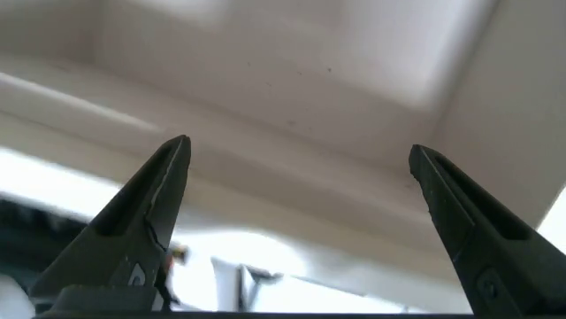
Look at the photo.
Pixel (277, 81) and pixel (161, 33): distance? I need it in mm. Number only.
109

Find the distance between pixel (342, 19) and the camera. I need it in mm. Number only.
251

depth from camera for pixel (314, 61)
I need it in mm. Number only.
261

